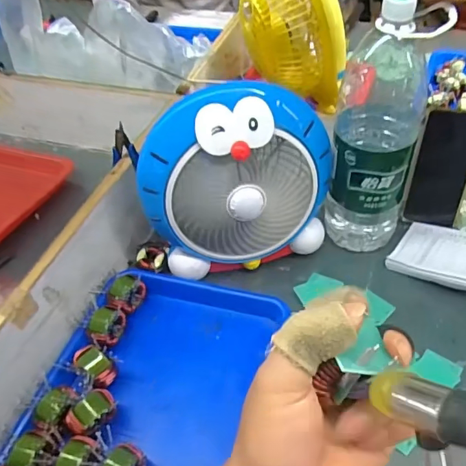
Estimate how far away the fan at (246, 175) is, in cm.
57.8
